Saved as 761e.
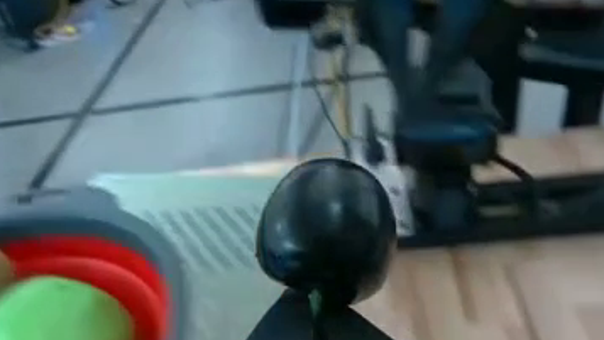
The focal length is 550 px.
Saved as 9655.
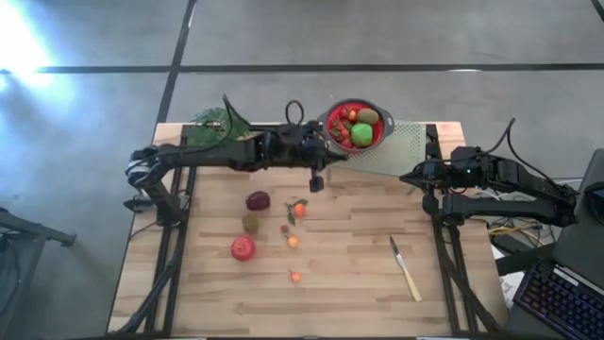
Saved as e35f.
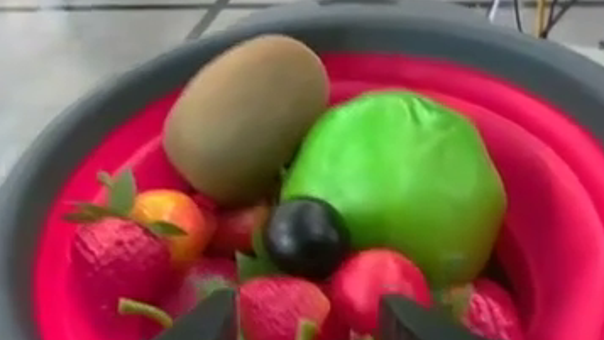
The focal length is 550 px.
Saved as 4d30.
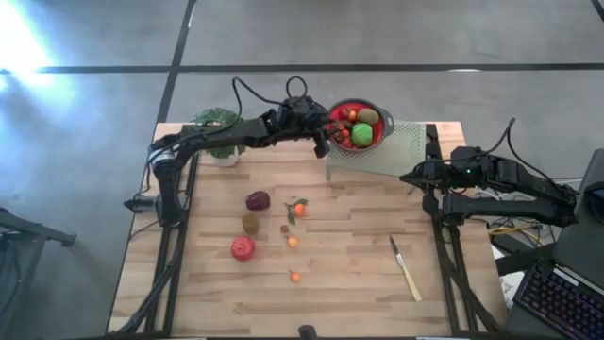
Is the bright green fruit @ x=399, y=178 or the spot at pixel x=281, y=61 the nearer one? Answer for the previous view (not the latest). The bright green fruit @ x=399, y=178.
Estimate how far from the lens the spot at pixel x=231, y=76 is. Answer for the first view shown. 294.6 cm.
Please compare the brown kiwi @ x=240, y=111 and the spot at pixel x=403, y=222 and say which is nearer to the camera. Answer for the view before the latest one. The spot at pixel x=403, y=222.
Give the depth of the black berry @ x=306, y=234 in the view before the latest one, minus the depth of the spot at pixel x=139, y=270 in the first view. -11.6 cm.
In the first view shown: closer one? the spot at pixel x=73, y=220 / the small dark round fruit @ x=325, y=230 The small dark round fruit @ x=325, y=230.
